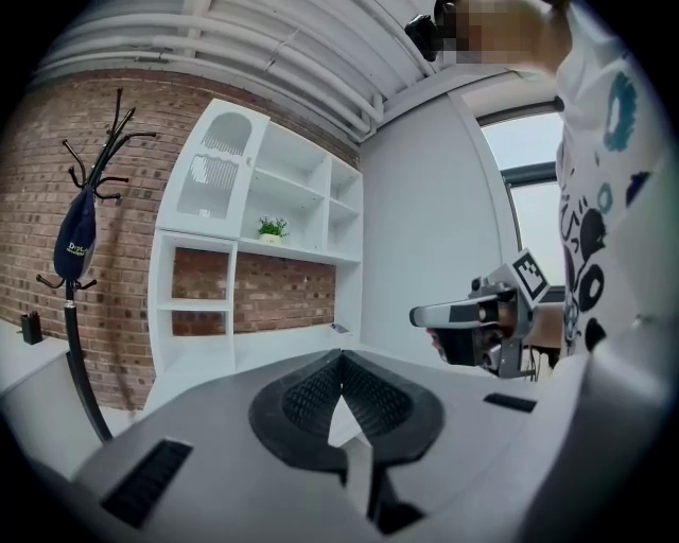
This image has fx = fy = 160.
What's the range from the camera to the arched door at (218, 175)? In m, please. I'd estimate 0.473 m.
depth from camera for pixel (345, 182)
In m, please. Somewhere near 1.136 m.
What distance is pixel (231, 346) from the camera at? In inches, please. 19.9 in.
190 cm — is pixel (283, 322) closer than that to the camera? Yes
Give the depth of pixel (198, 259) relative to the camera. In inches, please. The camera is 25.9 in from pixel (198, 259).
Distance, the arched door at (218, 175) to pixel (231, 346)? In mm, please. Straight line: 652 mm.
